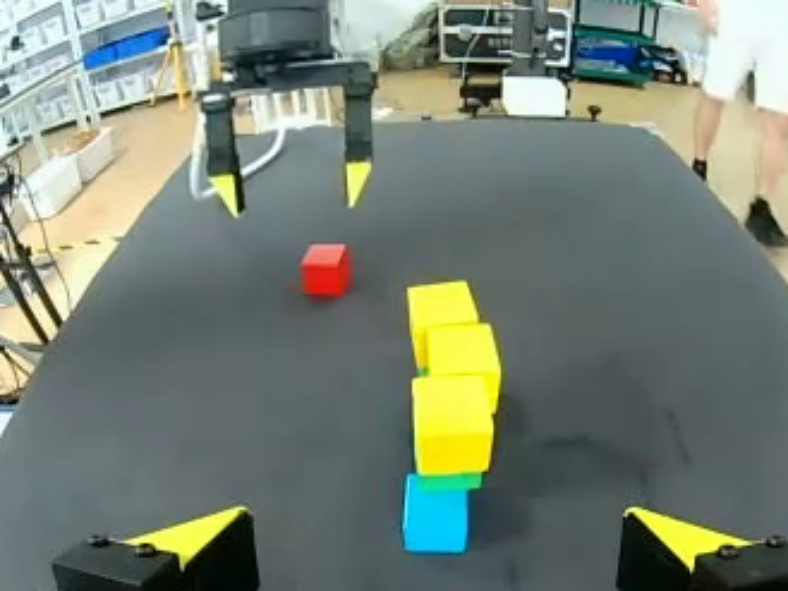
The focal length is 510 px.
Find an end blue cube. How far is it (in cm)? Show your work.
Position in the image: (432, 513)
Endpoints: (403, 513), (468, 513)
Size in the image = 468 − 403 = 65 px
Actual size ≈ 3.0 cm
Depth = focal length × actual size ÷ size in the image = 510 × 3.0 ÷ 65 = 23.5 cm
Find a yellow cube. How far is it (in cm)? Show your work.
Position in the image: (453, 422)
Endpoints: (452, 376), (452, 472)
Size in the image = 472 − 376 = 96 px
Actual size ≈ 3.9 cm
Depth = focal length × actual size ÷ size in the image = 510 × 3.9 ÷ 96 = 20.7 cm
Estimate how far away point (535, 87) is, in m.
2.308
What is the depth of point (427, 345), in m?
0.226
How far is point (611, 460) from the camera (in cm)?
28.1
